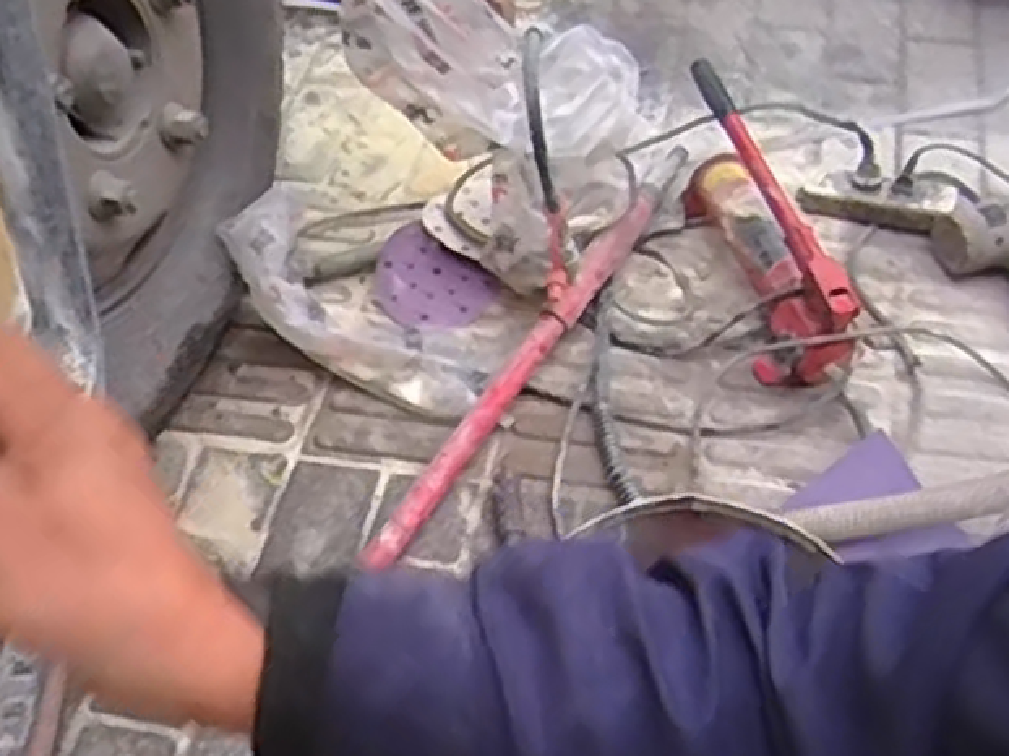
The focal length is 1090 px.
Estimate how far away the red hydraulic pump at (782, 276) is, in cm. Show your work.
Edges: (696, 59), (827, 380)
Physical span ≈ 37.6 cm
Span in pixels = √((827 - 696)² + (380 - 59)²) = 347 px
Depth = focal length · physical span / span in pixels = 1090 · 37.6 / 347 = 118.1 cm
